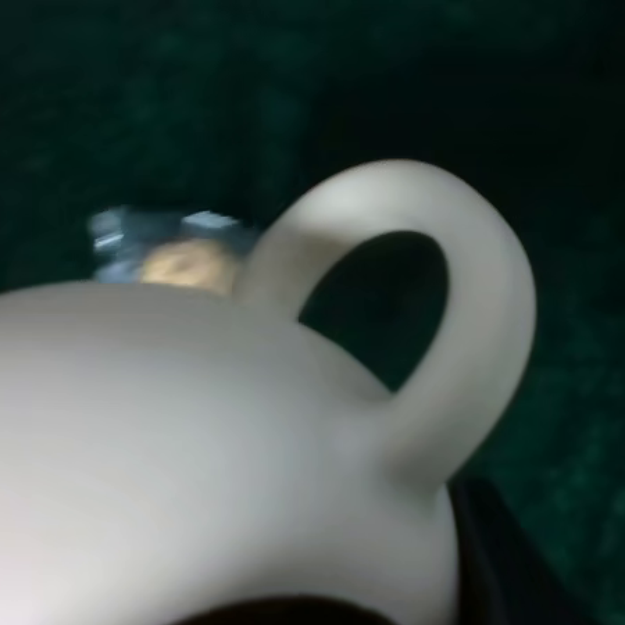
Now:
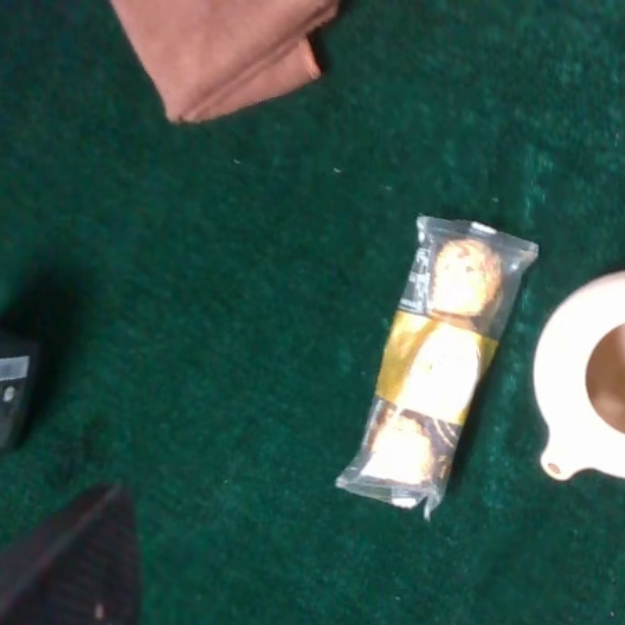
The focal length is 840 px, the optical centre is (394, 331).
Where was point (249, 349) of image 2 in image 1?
out of view
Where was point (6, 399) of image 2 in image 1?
out of view
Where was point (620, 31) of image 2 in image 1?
out of view
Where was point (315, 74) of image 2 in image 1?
out of view
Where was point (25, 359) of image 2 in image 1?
out of view
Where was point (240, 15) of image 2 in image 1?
out of view
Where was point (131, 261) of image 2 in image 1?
out of view
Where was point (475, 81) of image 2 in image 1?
out of view
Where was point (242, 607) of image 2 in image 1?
out of view
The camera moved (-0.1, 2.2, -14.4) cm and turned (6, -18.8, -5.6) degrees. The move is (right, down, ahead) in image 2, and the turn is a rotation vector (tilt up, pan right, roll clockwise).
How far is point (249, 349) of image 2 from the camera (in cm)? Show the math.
In image 1: out of view, so can't triangulate
Depth by eye ≈ 40.2 cm
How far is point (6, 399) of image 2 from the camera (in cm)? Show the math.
In image 1: out of view, so can't triangulate
Depth by eye ≈ 40.6 cm
